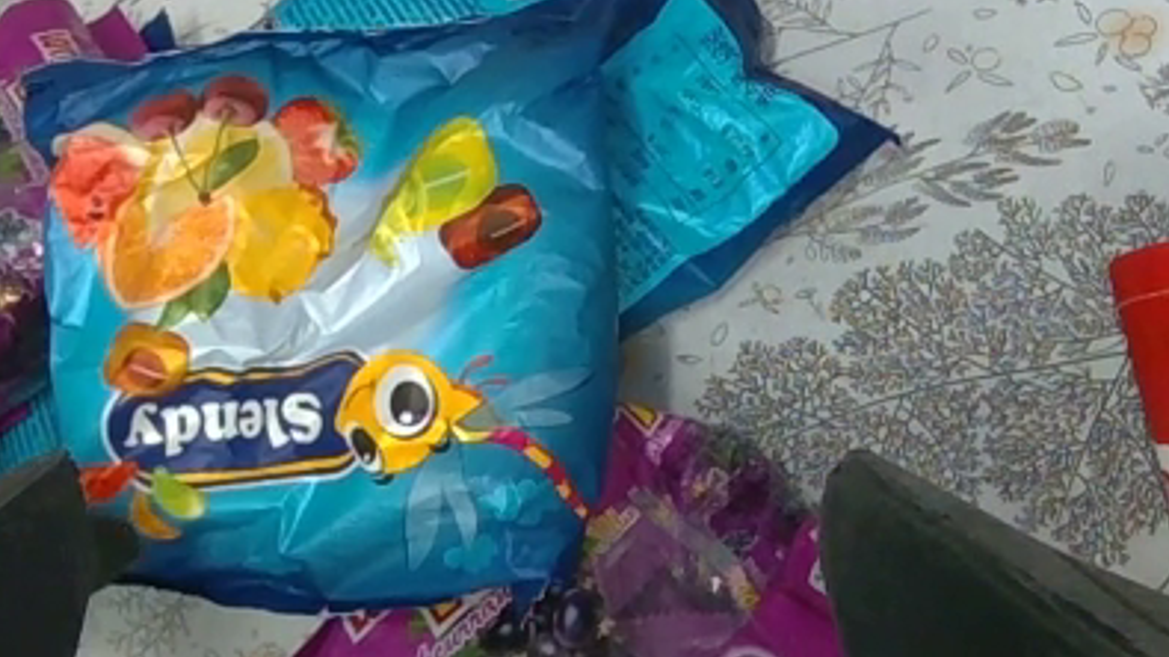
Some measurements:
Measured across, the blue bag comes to 162 millimeters.
